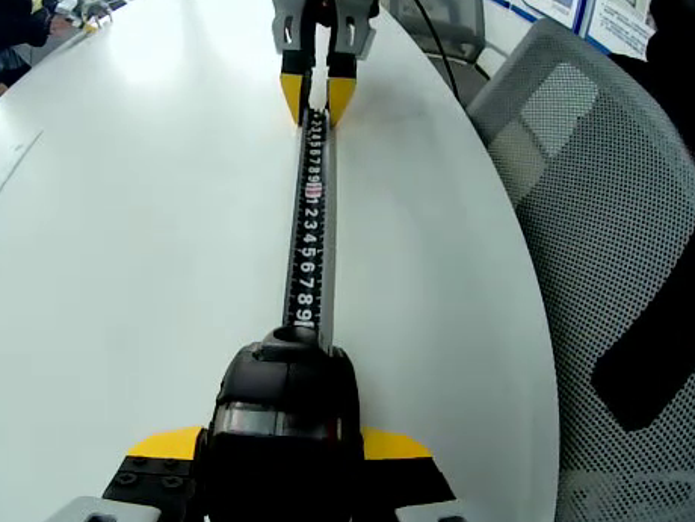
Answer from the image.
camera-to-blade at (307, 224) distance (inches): 8
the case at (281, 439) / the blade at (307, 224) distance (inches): 6
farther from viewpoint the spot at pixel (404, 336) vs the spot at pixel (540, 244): spot at pixel (540, 244)
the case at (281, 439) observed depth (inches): 3
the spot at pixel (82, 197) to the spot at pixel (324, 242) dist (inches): 9
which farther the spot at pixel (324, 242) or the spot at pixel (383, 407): spot at pixel (324, 242)
